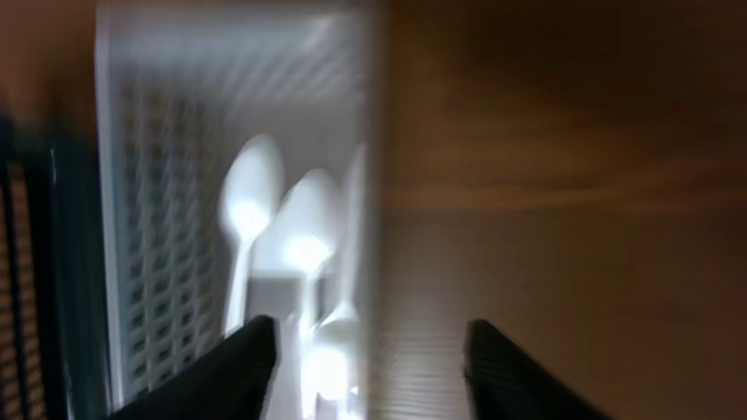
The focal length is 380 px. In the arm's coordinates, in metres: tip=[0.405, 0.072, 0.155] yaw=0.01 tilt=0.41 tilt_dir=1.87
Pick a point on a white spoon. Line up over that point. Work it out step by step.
White spoon: pixel (252, 184)
Spot straight below the gripper: (400, 249)
Offset right in the picture ≈ -0.105 m
Offset up in the picture ≈ 0.043 m
Picture right, in the arm's axes = (cos(yaw), sin(yaw)) = (cos(0.01), sin(0.01)) = (1.000, 0.010)
Picture up, in the arm's axes = (-sin(yaw), cos(yaw)) = (-0.010, 1.000)
Move = offset right × picture right + offset up × picture up = -0.105 × (1.000, 0.010) + 0.043 × (-0.010, 1.000) = (-0.105, 0.042) m
New position = tip + move = (0.405, 0.072) + (-0.105, 0.042) = (0.300, 0.114) m
Distance to move = √((-0.105)² + 0.042²) = 0.113 m
Lined up before moving (within 0.02 m)? 0.113 ≥ 0.02, so no
